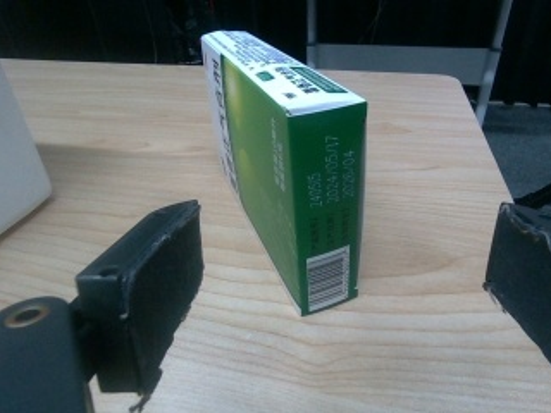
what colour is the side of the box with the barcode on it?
mostly green

In terms of distance to the camera, which is greater: pixel <169, 195> or pixel <271, 252>? Answer in JSON.
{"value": "pixel <169, 195>"}

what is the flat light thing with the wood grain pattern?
it's a table top.

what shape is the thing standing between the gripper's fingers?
it's a thin rectangular box shape.

